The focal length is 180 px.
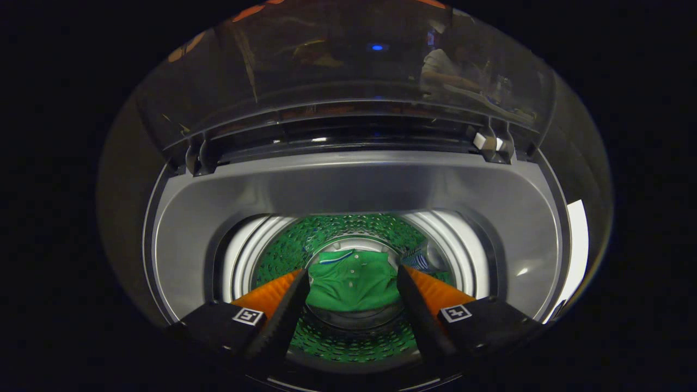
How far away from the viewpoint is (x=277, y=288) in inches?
4.36

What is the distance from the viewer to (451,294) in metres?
0.090

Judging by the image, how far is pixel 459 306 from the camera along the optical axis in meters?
0.069

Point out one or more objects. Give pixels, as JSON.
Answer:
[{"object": "perforated drum", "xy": [305, 239]}, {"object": "transparent lid", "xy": [348, 71]}, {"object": "top-loading washing machine", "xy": [348, 185]}, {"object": "green shirt", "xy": [351, 286]}]

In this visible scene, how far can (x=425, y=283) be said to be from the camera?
0.112 metres

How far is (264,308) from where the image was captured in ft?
0.266

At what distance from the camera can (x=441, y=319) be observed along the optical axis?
0.064 metres

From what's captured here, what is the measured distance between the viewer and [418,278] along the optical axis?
0.121m

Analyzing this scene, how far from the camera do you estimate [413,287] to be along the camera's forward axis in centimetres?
10.9
